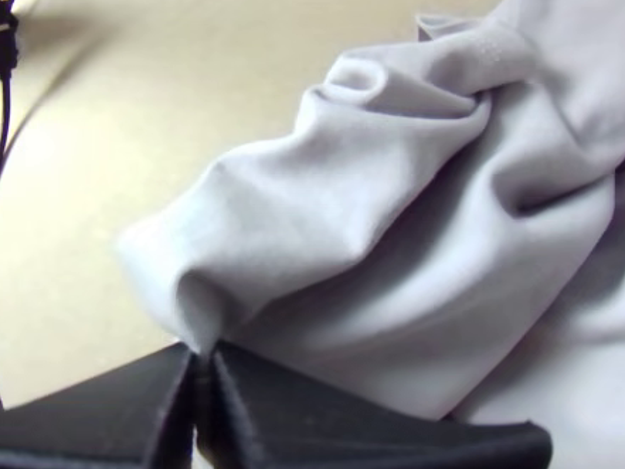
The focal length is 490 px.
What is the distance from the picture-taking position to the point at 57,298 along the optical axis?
226mm

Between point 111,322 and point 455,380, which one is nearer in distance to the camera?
point 455,380

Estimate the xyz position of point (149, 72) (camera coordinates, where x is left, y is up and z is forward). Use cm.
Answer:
(9.3, 9.6, 26.3)

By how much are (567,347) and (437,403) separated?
0.168 feet

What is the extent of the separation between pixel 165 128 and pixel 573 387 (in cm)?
22.3

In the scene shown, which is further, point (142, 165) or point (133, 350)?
point (142, 165)

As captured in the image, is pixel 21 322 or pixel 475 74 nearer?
pixel 475 74

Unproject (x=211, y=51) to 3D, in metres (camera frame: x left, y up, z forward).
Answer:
(0.053, 0.102, 0.253)

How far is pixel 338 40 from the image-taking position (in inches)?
9.03

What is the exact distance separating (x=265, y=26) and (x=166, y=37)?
0.067 meters

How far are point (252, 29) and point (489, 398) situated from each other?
0.214m

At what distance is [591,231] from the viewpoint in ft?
0.468

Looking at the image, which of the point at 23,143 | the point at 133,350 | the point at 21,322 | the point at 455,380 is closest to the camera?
the point at 455,380

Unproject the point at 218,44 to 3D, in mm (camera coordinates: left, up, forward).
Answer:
(49, 106, 253)

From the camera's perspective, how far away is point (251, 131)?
8.89 inches

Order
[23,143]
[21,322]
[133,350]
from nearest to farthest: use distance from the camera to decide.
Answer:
[133,350], [21,322], [23,143]

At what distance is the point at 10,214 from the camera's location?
10.22 inches

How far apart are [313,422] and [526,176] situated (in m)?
0.119

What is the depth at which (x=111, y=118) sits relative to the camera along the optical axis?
260 millimetres

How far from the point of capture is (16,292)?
23.7 centimetres

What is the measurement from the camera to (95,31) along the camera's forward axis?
0.977ft

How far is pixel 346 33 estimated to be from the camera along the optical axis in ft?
0.753

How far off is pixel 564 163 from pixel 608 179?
2.2cm
